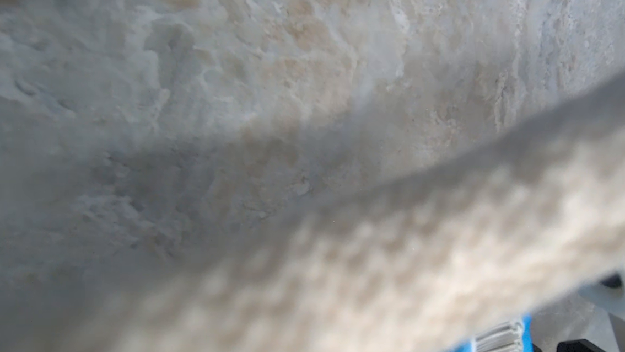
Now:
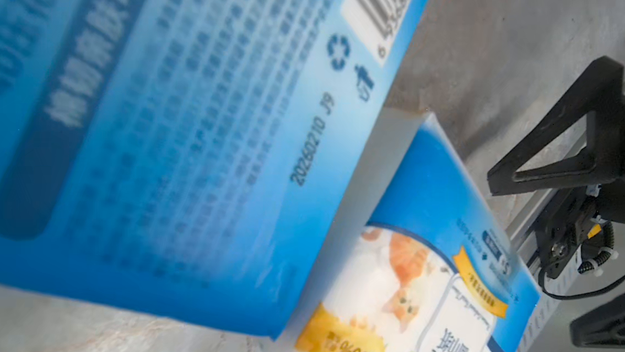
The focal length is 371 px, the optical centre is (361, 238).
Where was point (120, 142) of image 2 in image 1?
out of view
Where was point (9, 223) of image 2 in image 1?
out of view
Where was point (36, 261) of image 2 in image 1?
out of view
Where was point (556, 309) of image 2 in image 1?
out of view
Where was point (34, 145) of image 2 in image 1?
out of view
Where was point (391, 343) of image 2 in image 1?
out of view
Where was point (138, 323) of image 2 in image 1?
out of view
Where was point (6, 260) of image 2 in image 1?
out of view
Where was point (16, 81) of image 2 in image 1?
out of view
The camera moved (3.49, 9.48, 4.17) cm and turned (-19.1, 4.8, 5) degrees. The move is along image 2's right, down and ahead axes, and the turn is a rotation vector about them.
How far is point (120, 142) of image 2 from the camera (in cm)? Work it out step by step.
In image 1: out of view, so can't triangulate
Estimated depth: about 6.4 cm
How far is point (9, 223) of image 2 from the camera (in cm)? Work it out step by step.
In image 1: out of view, so can't triangulate
Estimated depth: about 5.9 cm
